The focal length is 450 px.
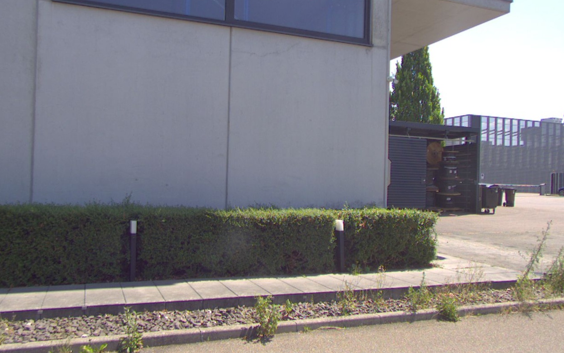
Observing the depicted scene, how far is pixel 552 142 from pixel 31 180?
2682 inches

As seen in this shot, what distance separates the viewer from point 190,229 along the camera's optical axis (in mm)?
5657

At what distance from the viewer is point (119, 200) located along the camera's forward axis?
6464mm

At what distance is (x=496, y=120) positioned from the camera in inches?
2305

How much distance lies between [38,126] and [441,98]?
22815 mm

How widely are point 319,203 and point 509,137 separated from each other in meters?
58.5

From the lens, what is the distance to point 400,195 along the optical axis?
1846cm

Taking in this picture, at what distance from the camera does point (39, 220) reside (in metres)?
4.95

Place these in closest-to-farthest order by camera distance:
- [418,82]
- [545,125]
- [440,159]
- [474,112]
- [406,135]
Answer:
[406,135]
[440,159]
[418,82]
[474,112]
[545,125]

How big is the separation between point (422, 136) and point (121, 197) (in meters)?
14.9

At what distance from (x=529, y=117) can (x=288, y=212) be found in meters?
63.2

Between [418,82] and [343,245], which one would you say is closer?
[343,245]

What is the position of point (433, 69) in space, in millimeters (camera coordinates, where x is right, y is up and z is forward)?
(8075, 5532, 25388)

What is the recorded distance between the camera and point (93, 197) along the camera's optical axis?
627cm

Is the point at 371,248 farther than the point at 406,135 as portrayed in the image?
No

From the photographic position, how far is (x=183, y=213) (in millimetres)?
5629

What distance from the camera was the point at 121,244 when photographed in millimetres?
5358

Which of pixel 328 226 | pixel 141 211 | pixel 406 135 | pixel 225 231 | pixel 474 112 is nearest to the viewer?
pixel 141 211

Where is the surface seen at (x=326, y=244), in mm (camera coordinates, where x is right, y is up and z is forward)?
(606, -930, 6485)

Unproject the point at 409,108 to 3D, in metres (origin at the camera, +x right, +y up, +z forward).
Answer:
(6.61, 3.45, 24.63)

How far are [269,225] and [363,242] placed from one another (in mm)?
1514

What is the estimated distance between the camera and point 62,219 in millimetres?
5028

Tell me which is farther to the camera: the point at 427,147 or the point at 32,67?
the point at 427,147
